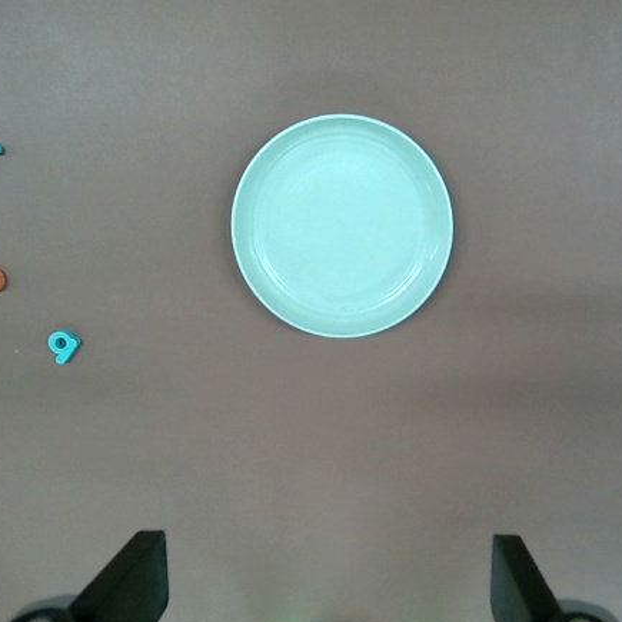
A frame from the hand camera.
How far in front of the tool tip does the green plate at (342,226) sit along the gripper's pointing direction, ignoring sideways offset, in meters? 0.368
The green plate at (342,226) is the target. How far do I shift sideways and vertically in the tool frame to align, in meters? left 0.012; up 0.128
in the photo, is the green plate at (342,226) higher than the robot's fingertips yes
